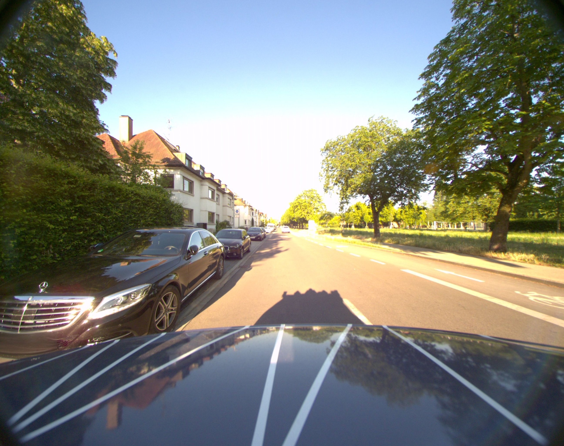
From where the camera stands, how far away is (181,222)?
11.9 metres

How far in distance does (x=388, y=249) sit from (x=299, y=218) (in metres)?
55.7

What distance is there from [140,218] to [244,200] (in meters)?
51.0

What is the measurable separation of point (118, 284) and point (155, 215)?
7.77m

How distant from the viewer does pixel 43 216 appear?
485 cm

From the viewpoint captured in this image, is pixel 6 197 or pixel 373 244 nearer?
pixel 6 197

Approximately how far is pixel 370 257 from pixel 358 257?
55cm

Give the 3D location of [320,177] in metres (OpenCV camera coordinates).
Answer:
(3.77, -4.74, 19.75)

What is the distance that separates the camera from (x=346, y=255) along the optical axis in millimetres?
10279

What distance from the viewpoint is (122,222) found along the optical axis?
24.1ft

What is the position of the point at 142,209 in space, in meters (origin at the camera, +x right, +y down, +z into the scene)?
(-5.98, -0.66, 8.40)

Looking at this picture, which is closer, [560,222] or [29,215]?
[29,215]

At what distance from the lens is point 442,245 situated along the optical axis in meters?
12.2

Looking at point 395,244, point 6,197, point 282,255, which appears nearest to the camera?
point 6,197

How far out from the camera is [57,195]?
4997 millimetres

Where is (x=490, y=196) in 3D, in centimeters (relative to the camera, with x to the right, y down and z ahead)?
(1086, -151, 1035)

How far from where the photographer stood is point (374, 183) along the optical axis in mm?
15059

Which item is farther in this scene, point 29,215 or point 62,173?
point 62,173

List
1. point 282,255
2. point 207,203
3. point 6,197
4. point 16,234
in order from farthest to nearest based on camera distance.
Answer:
point 207,203, point 282,255, point 16,234, point 6,197

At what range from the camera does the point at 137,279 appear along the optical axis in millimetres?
2736

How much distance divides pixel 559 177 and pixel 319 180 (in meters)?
13.8

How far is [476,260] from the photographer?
7839 mm

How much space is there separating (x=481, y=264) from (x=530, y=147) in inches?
179
